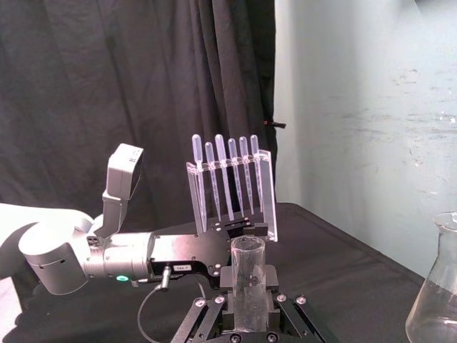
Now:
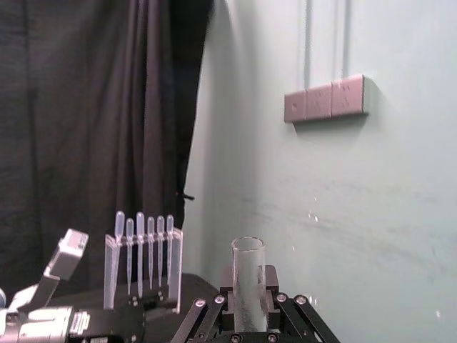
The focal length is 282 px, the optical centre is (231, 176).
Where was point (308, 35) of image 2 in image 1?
out of view
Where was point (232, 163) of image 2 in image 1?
[326, 75]
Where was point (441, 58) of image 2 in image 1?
out of view
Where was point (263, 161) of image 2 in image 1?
[367, 61]
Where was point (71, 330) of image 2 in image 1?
[153, 256]
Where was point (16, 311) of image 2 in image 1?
[94, 235]
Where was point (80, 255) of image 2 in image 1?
[132, 170]
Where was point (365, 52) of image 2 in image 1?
out of view
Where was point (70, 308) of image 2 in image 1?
[149, 233]
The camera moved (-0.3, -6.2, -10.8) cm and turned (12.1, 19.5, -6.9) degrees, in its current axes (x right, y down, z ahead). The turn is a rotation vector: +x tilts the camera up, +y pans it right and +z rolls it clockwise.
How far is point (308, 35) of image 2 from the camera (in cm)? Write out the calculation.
Match in image 1: out of view, so can't triangulate
Estimated depth ≈ 90.1 cm
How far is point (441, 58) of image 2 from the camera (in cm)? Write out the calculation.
Match in image 1: out of view, so can't triangulate
Estimated depth ≈ 60.2 cm
